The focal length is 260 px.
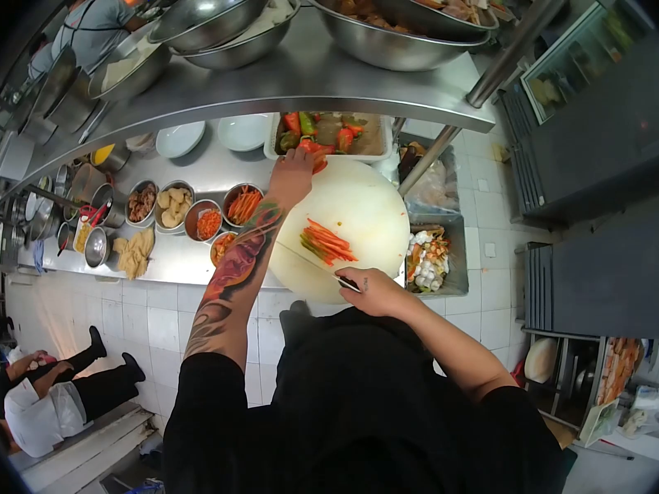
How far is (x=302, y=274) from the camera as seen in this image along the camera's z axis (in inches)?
59.21

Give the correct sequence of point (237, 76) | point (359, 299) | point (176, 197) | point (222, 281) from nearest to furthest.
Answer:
point (237, 76) < point (222, 281) < point (359, 299) < point (176, 197)

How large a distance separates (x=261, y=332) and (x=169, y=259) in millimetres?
847

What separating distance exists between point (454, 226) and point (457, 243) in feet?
0.244

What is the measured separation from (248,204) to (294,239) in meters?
0.177

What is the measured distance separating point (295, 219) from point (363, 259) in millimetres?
190

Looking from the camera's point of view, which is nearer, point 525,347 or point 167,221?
point 167,221

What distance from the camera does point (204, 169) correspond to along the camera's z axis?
765 millimetres

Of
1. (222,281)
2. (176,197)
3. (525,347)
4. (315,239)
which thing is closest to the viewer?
(222,281)

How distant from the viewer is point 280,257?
1.452 metres

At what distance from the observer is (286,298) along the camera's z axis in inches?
58.88

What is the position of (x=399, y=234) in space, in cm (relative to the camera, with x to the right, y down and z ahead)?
(16.8, -3.2, 60.0)

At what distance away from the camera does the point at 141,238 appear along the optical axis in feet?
2.208

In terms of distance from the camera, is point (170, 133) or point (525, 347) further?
point (525, 347)

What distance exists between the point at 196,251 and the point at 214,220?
132 mm

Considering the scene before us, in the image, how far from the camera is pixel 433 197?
3.117 ft

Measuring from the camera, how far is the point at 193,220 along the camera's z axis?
667 mm

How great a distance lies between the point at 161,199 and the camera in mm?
653

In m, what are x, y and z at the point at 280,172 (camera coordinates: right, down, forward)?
(-0.105, -0.156, 0.515)

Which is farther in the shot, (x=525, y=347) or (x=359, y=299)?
(x=525, y=347)

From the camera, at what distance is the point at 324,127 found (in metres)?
0.747

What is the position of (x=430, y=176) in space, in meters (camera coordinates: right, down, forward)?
(0.434, -0.310, 1.015)

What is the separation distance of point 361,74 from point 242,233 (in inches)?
13.19
